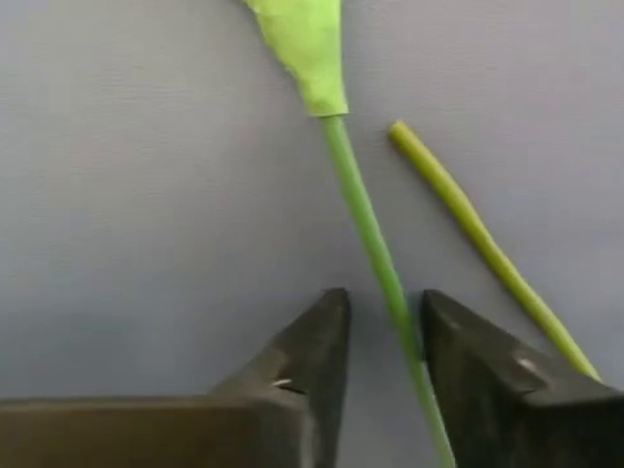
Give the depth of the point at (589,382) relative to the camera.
Approximately 0.058 metres
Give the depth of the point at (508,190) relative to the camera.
Approximately 0.101 metres
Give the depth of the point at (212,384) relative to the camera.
Approximately 0.113 metres
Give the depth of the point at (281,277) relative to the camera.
Approximately 0.106 metres
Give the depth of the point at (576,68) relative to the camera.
Approximately 0.094 metres
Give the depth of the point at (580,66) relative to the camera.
Approximately 0.094 metres
